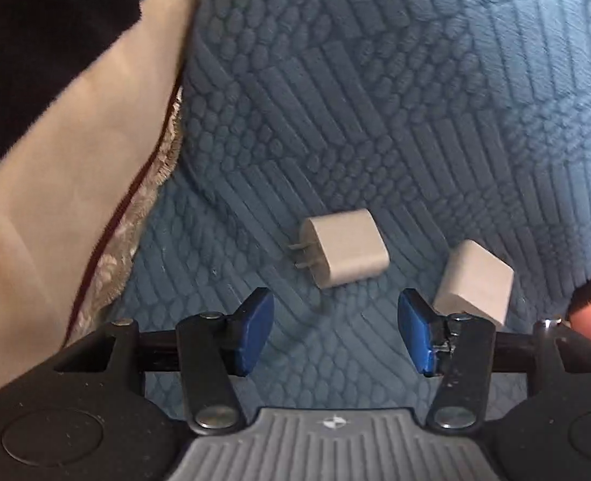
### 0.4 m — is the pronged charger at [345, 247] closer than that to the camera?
Yes.

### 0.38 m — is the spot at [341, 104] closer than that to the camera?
Yes.

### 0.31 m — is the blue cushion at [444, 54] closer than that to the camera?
Yes.

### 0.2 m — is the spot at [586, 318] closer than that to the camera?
No.

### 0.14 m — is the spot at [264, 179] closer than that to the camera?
No.

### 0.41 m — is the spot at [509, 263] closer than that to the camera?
Yes.

